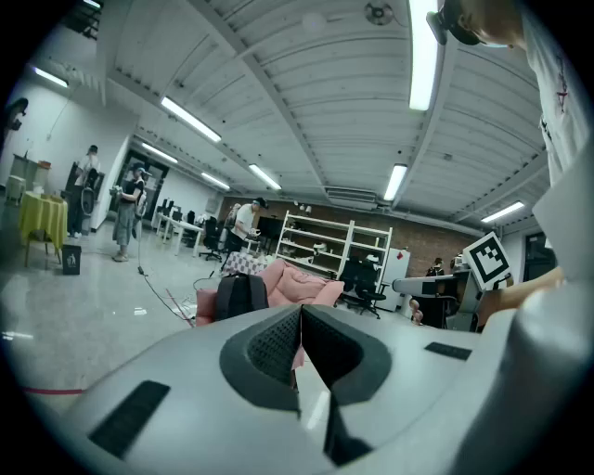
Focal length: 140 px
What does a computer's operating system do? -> It manages the computer's hardware and lets other programs run on it.
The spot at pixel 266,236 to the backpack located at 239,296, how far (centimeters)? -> 422cm.
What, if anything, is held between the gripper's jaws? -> nothing clearly visible
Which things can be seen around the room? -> people, shelves, office chairs, tables, a pink armchair, ceiling lights
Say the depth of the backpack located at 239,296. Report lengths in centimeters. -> 69cm.
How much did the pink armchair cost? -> I can't tell its price from the photo.
